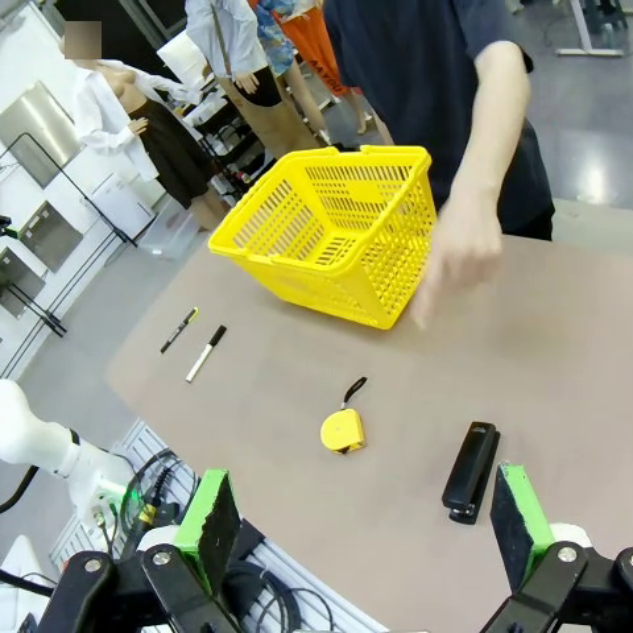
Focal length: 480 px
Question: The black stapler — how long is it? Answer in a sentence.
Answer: The real-world length of the black stapler comes to approximately 12.0 cm.

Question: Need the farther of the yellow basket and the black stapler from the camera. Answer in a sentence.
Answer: Of the yellow basket and the black stapler, the one sitting further away is the yellow basket.

